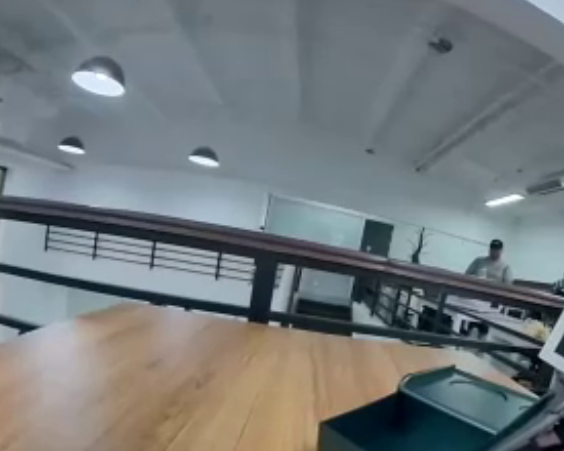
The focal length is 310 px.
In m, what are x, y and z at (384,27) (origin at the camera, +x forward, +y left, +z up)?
(3.167, -0.918, 2.205)

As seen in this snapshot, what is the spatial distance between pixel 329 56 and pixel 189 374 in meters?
4.37

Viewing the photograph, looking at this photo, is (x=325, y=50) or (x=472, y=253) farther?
(x=472, y=253)

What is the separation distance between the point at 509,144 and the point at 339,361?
16.333ft

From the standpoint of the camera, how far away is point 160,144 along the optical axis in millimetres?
6193

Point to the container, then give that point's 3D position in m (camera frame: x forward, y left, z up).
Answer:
(415, 419), at (0.284, -0.139, -0.220)

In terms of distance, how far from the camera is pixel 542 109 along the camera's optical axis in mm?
2931

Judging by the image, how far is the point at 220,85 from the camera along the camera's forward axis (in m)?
5.50

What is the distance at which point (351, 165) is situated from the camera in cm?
585.0

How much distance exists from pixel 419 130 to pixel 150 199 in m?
4.78

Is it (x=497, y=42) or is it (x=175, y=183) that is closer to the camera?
(x=497, y=42)

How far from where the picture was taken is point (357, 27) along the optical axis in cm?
333.9

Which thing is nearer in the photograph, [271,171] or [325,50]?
[325,50]

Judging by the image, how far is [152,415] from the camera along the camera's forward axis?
0.33m

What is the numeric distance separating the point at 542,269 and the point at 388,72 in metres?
4.33

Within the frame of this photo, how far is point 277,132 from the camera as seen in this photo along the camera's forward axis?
6015mm

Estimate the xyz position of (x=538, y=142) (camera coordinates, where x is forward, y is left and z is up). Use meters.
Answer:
(3.523, -3.482, 1.462)

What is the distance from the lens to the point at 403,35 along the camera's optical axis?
10.342 feet
